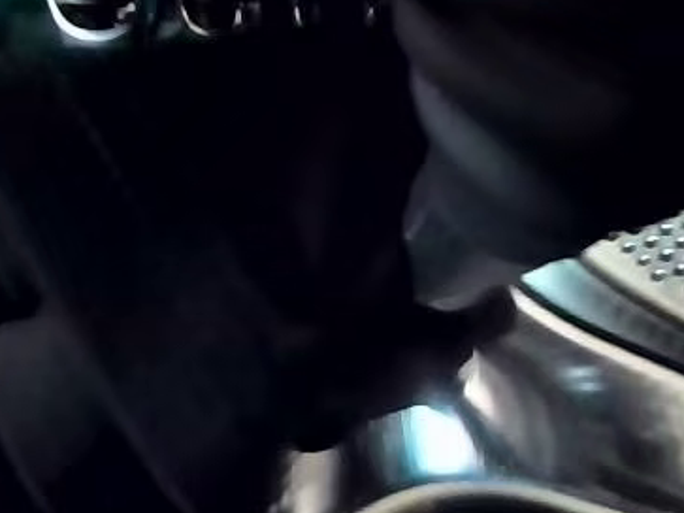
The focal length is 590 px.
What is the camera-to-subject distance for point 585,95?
2.16 inches

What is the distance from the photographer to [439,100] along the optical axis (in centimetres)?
6.0

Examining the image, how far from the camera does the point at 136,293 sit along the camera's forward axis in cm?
7.8

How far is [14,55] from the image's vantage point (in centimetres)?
8.1

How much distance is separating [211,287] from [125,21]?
0.138 feet

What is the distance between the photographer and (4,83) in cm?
7.8

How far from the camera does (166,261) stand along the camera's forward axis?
0.264ft

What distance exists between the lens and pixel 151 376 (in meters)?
0.077

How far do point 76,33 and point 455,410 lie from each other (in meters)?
0.126

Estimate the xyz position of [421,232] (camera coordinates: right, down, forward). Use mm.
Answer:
(11, -3, 83)

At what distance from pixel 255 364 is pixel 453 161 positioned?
3.9 centimetres

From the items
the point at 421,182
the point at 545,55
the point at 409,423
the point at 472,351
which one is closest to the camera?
the point at 545,55

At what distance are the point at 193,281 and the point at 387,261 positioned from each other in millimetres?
29

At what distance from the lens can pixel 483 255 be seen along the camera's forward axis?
7.9 cm

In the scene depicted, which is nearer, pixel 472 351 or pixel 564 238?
pixel 564 238

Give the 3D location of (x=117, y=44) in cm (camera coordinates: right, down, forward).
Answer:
(-3.4, -3.2, 8.6)

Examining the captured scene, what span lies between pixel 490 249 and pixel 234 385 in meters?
0.039

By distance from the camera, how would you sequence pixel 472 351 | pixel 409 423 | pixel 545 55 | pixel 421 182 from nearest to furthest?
pixel 545 55 → pixel 421 182 → pixel 472 351 → pixel 409 423

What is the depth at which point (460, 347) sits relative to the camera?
0.100 m

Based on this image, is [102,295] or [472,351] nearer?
[102,295]

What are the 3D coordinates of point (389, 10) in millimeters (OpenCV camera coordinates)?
(6, -31, 73)

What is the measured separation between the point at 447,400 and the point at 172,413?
9.1cm

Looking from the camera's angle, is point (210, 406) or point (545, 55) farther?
point (210, 406)
